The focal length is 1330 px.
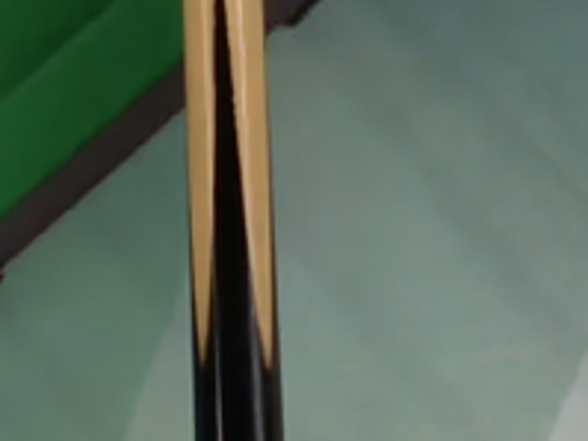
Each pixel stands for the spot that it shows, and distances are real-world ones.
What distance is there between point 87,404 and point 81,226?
5.2 centimetres

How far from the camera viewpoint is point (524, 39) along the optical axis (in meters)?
0.385

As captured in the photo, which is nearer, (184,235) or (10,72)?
(10,72)

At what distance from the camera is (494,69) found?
0.385 meters

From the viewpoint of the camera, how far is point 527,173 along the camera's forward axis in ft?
1.274

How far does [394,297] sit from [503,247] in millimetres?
35

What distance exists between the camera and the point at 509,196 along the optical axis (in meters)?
0.389

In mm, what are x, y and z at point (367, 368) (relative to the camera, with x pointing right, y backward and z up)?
(22, -390, -43)

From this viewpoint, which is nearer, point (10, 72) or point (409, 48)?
point (10, 72)

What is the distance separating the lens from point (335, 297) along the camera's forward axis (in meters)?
0.387

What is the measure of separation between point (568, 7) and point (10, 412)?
19.8 cm

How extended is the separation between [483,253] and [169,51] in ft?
0.420

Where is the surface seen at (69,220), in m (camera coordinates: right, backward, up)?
(-0.064, -0.380, 0.000)

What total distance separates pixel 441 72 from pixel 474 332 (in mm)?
76

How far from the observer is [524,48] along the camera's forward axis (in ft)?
1.264

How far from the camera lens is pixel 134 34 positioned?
0.997 feet

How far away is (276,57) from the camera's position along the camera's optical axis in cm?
38.0

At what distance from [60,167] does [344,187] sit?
0.344 feet

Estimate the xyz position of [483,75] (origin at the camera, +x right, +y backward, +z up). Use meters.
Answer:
(0.054, -0.385, 0.041)

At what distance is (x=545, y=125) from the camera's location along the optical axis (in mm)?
388
